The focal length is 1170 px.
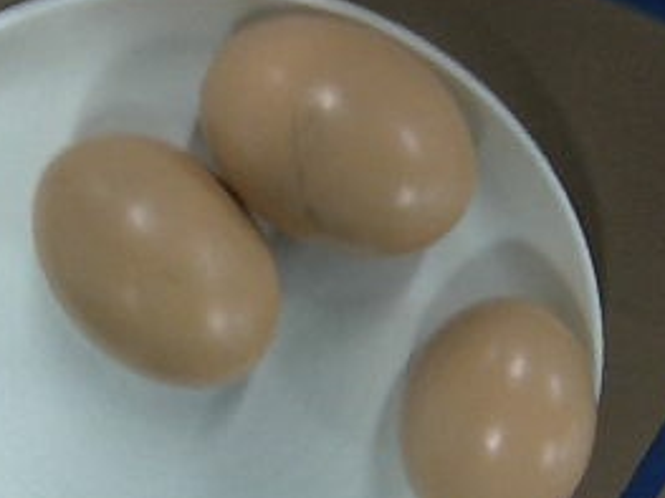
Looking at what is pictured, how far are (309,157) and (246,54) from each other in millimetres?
24

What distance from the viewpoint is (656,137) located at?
10.61 inches

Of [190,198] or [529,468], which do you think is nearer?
[190,198]

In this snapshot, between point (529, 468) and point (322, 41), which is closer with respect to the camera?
point (322, 41)

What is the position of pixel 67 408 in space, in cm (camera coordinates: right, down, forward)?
(-6.3, 3.8, 27.3)

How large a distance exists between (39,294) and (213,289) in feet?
0.17

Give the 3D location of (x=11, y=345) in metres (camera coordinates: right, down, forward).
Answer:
(-0.073, 0.022, 0.264)

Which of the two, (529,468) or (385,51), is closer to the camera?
(385,51)

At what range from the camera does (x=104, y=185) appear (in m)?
0.22

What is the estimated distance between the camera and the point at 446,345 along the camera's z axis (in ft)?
0.85

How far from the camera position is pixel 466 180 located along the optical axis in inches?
9.33

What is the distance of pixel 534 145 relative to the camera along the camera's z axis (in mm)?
266

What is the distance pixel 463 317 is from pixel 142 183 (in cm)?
8.1

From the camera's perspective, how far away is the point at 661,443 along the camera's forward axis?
0.30 m

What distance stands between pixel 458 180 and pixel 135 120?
69 mm

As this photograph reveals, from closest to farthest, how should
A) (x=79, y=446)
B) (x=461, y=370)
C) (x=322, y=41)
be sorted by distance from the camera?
(x=322, y=41) < (x=461, y=370) < (x=79, y=446)

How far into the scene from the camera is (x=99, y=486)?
0.28 meters

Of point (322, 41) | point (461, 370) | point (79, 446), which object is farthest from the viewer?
point (79, 446)

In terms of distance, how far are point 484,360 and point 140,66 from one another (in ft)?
0.32

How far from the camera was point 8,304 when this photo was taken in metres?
0.26

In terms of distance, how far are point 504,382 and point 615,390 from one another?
2.08 inches

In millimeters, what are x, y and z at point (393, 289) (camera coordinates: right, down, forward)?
(14, 9, 271)

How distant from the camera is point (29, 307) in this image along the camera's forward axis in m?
0.26
